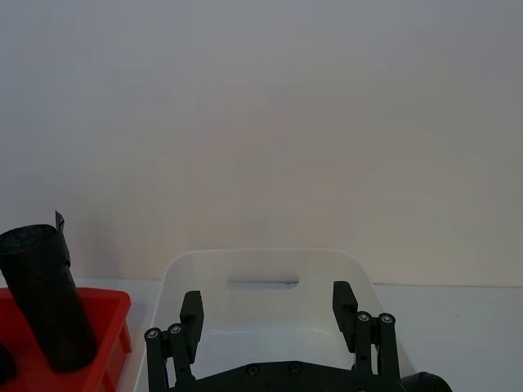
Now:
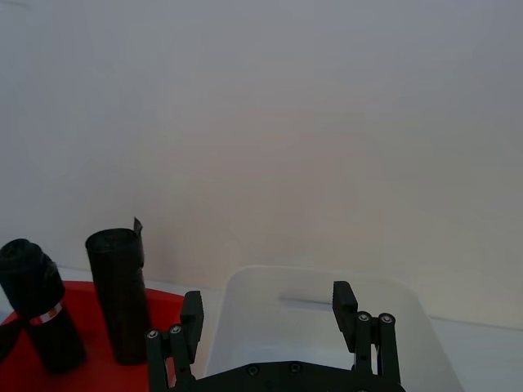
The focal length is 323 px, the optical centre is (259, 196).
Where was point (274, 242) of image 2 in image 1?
[219, 225]
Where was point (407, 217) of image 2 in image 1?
[351, 187]
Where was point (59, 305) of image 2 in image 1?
out of view
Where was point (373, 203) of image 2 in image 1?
[316, 176]
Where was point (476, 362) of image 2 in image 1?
[422, 321]
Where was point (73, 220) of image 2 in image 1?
out of view
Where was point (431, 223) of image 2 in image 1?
[374, 191]
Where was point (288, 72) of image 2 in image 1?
[214, 38]
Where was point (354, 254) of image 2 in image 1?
[302, 229]
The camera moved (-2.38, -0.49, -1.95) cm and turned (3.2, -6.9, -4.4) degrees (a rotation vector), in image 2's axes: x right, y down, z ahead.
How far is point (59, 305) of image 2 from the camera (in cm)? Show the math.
Match in image 1: out of view, so can't triangulate
Depth by eye ≈ 31.5 cm
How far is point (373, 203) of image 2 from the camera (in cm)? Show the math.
Match in image 1: (316, 176)
Lens distortion: small
Without the rotation = (316, 176) rotated by (-3.2, 6.9, 4.4) degrees = (358, 200)
Disparity in x = 358 - 373 = -15 px
Pixels from centre = 358 - 259 = 99 px
Depth = (focal length · move right - pixels from centre · move ahead) / disparity = (323 · (-2.38) - 99 · (-1.95)) / (-15) = (-768.74 - (-193.05)) / (-15) = -575.69 / (-15) = 38.4 cm
